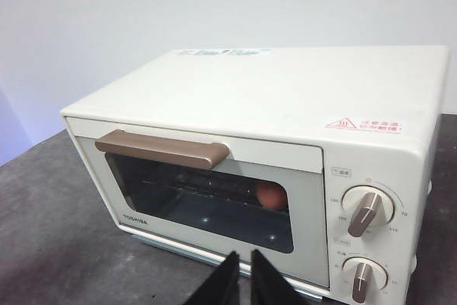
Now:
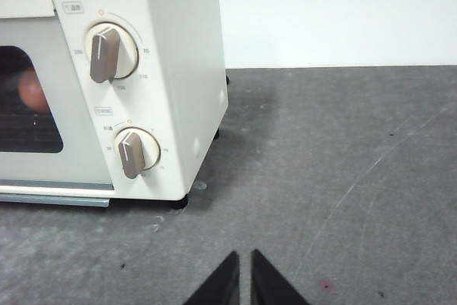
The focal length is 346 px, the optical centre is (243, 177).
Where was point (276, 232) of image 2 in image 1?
out of view
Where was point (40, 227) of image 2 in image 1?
hidden
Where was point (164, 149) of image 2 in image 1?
[392, 281]
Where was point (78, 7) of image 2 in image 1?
[347, 172]
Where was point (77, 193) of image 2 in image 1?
[294, 284]
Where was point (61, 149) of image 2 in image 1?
[290, 252]
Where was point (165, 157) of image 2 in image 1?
[391, 286]
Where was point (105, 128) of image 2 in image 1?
[338, 252]
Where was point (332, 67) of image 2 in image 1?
out of view
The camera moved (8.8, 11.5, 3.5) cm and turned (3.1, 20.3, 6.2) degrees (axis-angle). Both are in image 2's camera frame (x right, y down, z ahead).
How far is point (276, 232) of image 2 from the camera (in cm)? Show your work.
Same point in image 1: out of view, so can't triangulate
Depth by eye ~ 30.2 cm
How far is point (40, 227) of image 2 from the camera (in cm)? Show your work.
Same point in image 1: hidden, so can't triangulate
Depth by eye ~ 32.1 cm
